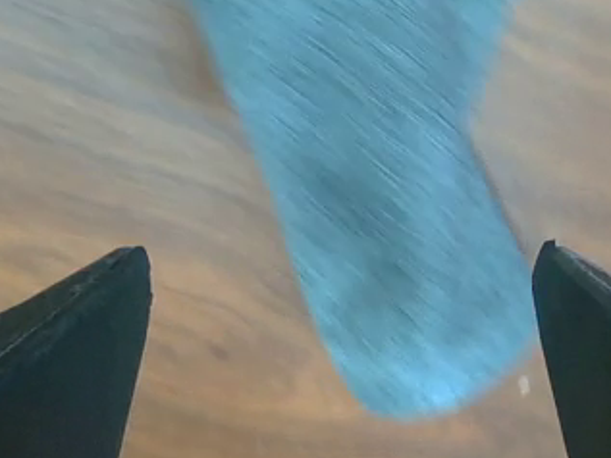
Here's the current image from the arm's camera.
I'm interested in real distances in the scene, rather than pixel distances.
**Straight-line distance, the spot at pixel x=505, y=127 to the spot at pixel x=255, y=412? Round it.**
The distance is about 0.14 m.

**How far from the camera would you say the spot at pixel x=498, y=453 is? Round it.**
The camera is 0.30 m from the spot at pixel x=498, y=453.

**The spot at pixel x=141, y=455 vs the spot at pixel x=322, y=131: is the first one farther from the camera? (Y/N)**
Y

